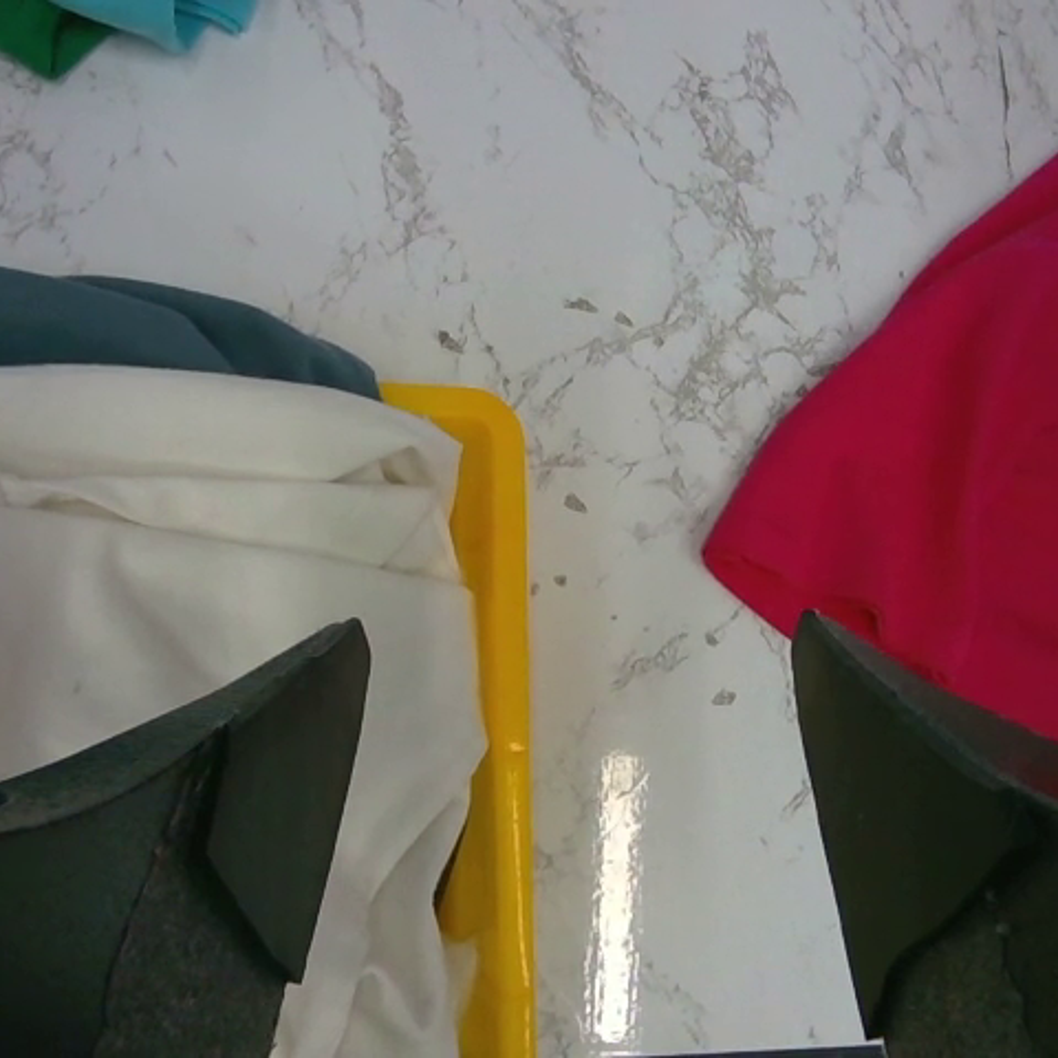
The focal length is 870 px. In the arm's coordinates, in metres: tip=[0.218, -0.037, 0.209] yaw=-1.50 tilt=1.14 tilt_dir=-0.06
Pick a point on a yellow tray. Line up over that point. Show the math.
Yellow tray: at (488, 909)
Going straight down, the gripper lands at: (470, 689)
Gap right in the picture ≈ 0.010 m
Gap up in the picture ≈ -0.069 m
Picture right, in the arm's axes = (cos(yaw), sin(yaw)) = (cos(-1.50), sin(-1.50)) = (0.071, -0.997)
Picture up, in the arm's axes = (-sin(yaw), cos(yaw)) = (0.997, 0.071)
Move = gap right × picture right + gap up × picture up = 0.010 × (0.071, -0.997) + (-0.069) × (0.997, 0.071) = (-0.068, -0.015) m
New position = tip + move = (0.218, -0.037) + (-0.068, -0.015) = (0.150, -0.052) m
Length of the move = √((-0.068)² + (-0.015)²) = 0.070 m
Lined up before moving (within 0.02 m)? 0.070 ≥ 0.02, so no
